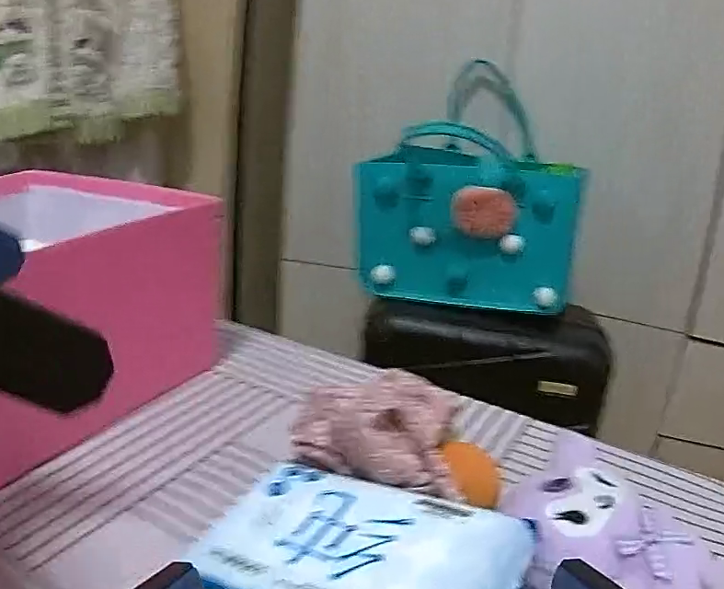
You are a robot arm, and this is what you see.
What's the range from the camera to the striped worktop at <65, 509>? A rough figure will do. approximately 0.28 meters
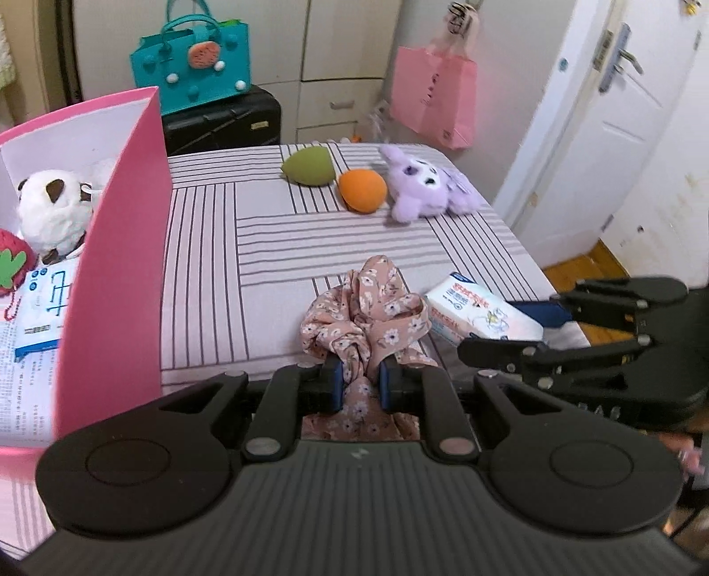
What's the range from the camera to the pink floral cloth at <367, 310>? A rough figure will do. approximately 0.14 meters
